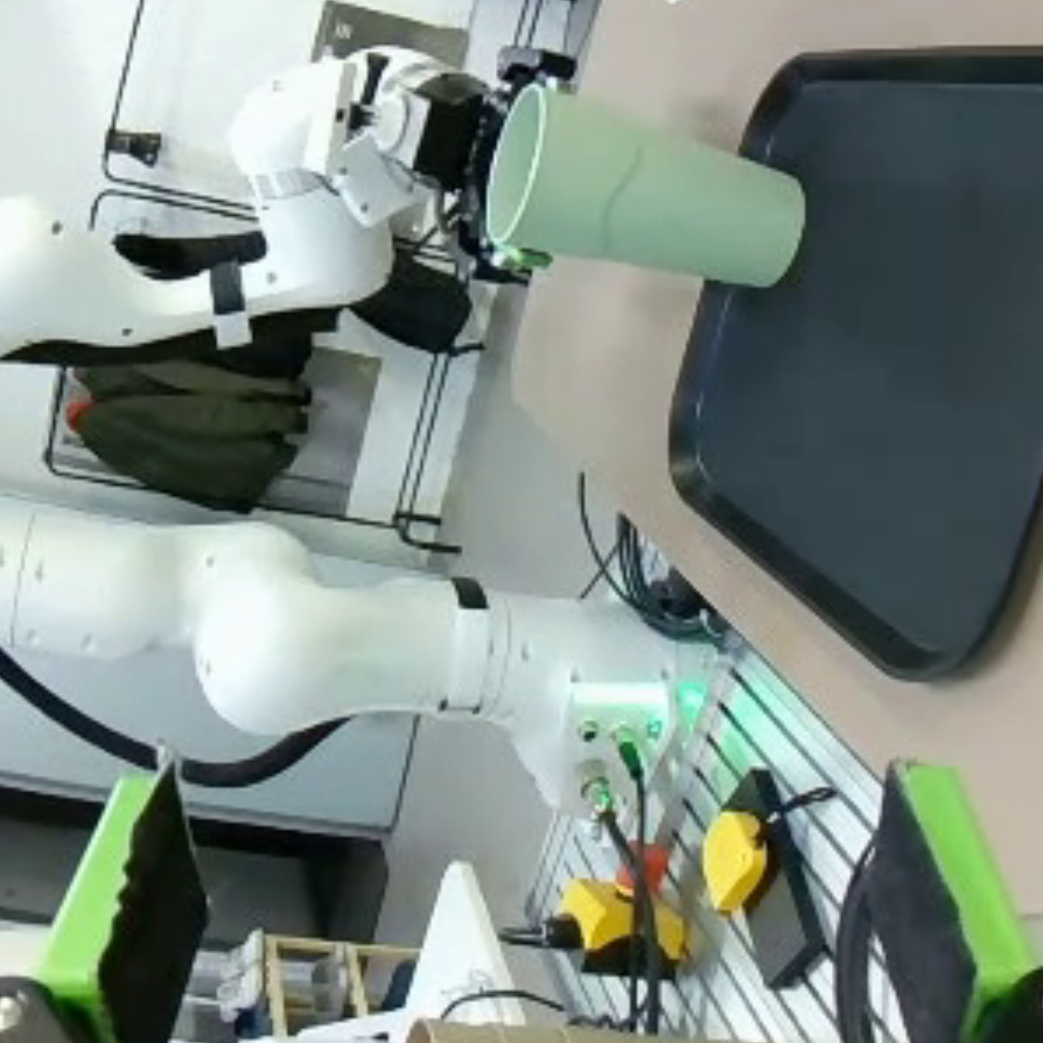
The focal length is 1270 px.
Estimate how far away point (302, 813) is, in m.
4.545
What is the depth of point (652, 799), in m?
0.992
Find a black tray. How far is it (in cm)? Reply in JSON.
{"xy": [873, 404], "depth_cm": 57.7}
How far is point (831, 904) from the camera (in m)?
0.761
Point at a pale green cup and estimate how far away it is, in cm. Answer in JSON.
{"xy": [586, 183], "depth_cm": 62.2}
